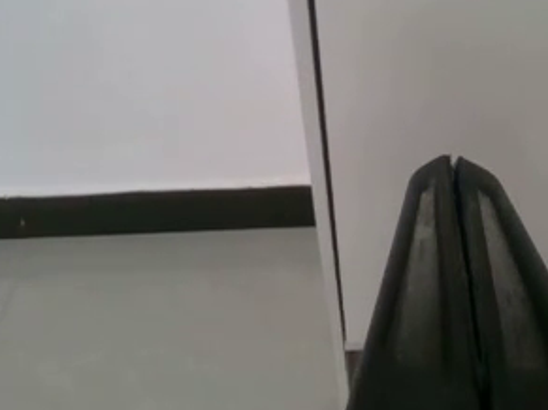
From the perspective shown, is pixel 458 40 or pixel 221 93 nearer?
pixel 458 40

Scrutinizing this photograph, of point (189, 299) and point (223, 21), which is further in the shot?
point (189, 299)

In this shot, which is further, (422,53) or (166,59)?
(166,59)

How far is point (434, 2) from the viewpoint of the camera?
0.319 m

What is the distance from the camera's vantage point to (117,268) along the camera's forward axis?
2.822 ft

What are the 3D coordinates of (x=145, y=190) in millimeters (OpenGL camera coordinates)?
(-160, 18, -839)

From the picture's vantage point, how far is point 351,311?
526 millimetres

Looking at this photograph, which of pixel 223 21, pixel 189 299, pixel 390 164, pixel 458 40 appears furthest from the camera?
pixel 189 299

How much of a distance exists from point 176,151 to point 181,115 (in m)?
0.056

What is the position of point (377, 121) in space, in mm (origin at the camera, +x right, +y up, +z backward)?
(64, 52, -379)

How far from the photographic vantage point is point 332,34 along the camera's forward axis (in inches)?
13.34

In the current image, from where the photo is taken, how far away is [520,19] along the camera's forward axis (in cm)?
32.0

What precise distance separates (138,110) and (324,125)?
423mm

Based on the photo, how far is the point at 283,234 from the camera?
2.810 feet

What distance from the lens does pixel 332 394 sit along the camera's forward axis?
0.713 m

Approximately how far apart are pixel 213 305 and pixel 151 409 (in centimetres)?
14.0

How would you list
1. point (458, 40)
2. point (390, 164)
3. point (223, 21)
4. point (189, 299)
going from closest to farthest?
point (458, 40) < point (390, 164) < point (223, 21) < point (189, 299)

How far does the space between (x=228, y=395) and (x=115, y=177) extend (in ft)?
1.019

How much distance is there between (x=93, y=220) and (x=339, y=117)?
1.863 feet

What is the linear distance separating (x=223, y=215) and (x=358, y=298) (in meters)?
0.373

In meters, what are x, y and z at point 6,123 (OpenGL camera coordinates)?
(-0.305, 0.096, -0.789)

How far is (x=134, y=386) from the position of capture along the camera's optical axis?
759 millimetres

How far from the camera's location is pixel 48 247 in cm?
89.8
